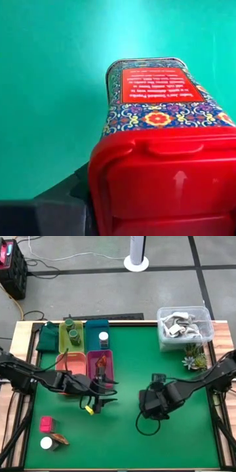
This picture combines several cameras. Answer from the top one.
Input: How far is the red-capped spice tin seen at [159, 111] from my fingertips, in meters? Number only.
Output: 0.047
